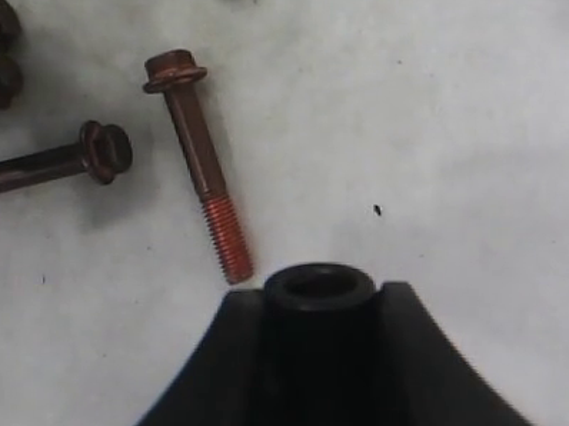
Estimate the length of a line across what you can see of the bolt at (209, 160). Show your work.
Physical span ≈ 6.2 cm
Edge pixels: (163, 54), (247, 244)
Span in pixels = √((247 − 163)² + (244 − 54)²) = 208 px
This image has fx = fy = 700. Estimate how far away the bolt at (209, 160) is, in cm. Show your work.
Distance from the camera = focal length × physical span ÷ span in pixels = 700 × 6.2 ÷ 208 = 20.9 cm
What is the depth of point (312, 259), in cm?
21.2
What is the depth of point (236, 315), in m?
0.10
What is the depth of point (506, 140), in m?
0.21
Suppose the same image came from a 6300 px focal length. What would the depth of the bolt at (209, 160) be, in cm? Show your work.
Distance from the camera = focal length × physical span ÷ span in pixels = 6300 × 6.2 ÷ 208 = 187.8 cm
